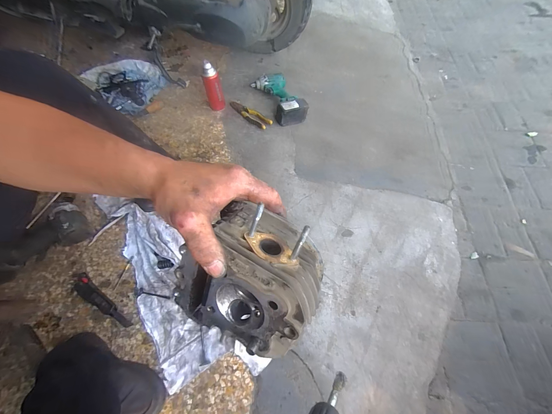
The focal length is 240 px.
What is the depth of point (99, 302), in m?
0.597
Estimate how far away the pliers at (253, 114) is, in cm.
90.9
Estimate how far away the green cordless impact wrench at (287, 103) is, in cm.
92.7
